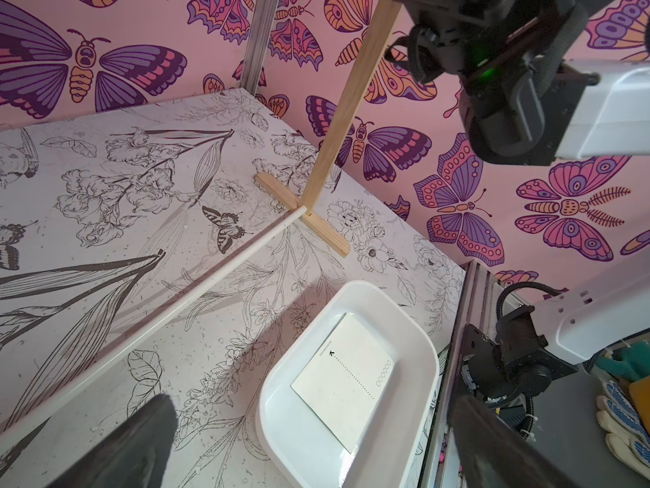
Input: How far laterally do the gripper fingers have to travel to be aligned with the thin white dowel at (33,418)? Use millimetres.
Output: 243 millimetres to the left to line up with the thin white dowel at (33,418).
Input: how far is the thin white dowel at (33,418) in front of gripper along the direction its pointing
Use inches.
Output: Still 3.8 inches.
